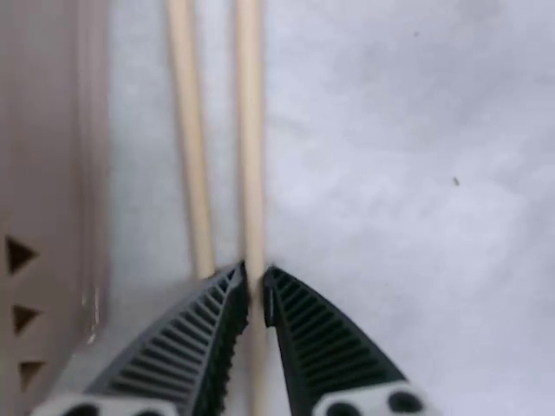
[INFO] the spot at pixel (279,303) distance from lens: 12.7 centimeters.
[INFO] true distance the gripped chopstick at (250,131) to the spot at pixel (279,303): 5.5 centimeters.
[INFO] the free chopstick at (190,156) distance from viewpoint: 13.6 centimeters.
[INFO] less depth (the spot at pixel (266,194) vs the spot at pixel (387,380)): The spot at pixel (387,380).
